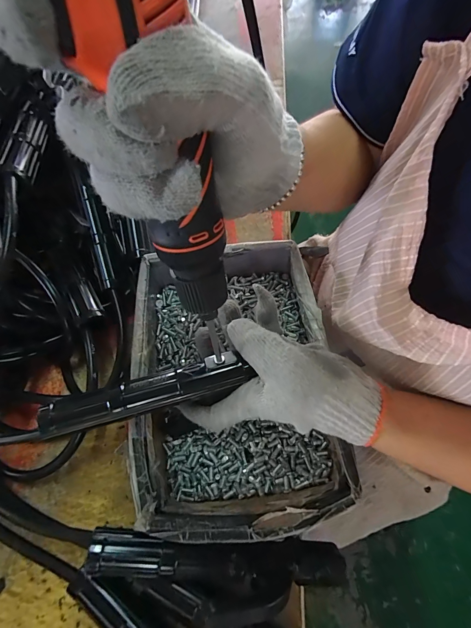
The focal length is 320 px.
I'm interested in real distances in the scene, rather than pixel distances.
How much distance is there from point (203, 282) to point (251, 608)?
20.8cm

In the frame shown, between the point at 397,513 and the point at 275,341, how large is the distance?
0.330 meters

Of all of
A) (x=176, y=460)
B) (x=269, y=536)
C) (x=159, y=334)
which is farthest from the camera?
(x=159, y=334)

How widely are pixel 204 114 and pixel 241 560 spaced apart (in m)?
0.283

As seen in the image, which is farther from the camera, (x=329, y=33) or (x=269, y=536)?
(x=329, y=33)

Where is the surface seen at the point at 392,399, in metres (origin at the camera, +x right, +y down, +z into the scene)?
(0.120, 0.065, 0.248)

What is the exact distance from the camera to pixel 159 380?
0.252 meters

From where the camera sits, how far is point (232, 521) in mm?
239

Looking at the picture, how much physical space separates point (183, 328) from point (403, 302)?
0.712ft

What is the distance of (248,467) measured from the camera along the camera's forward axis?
28.0 cm

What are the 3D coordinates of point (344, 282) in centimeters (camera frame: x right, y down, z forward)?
(10.3, -2.9, 30.6)

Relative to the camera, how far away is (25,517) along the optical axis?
0.881 ft

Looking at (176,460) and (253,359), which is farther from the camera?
(176,460)

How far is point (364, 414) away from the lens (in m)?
0.227

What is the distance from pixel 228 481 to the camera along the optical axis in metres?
0.276

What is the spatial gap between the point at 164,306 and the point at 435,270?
0.261 metres

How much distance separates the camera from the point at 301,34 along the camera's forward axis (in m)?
2.092

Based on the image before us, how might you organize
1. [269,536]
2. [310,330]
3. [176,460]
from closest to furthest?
[269,536], [176,460], [310,330]

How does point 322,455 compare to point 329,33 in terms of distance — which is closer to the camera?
point 322,455

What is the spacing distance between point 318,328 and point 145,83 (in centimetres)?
25.8

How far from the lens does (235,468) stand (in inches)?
11.07

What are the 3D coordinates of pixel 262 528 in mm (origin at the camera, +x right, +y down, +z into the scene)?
(19, 154, 233)

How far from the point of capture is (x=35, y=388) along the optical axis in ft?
1.132
